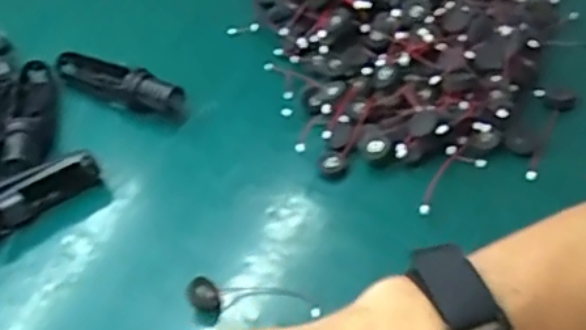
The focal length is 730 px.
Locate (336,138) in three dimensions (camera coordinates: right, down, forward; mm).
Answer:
(31, -19, 518)

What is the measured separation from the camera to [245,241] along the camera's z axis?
47.6 cm

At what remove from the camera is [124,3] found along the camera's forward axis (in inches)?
43.96

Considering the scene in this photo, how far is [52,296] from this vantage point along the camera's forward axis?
464 mm

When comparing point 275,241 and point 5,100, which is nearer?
point 275,241

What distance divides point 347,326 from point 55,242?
0.268 metres

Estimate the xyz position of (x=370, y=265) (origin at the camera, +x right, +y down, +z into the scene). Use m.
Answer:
(0.049, 0.063, 0.455)

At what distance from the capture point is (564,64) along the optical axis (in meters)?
0.568

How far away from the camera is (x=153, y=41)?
1.128 meters

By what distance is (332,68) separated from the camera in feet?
1.811

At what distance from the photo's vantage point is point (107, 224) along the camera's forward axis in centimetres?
49.6

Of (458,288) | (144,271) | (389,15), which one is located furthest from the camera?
(389,15)

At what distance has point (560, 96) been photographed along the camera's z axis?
20.55 inches

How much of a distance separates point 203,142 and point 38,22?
70.4cm

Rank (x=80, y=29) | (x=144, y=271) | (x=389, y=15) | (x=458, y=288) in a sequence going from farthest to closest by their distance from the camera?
(x=80, y=29) > (x=389, y=15) > (x=144, y=271) > (x=458, y=288)

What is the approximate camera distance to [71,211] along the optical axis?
1.701ft

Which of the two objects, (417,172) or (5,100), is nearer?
(417,172)

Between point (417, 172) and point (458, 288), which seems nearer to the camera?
point (458, 288)

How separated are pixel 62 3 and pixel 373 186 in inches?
31.35

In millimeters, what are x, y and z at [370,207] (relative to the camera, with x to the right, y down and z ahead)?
(52, 28, 483)

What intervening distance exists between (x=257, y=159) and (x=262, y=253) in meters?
0.081

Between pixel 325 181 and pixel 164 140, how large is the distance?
13.4cm

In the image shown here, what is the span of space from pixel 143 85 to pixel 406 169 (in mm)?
211
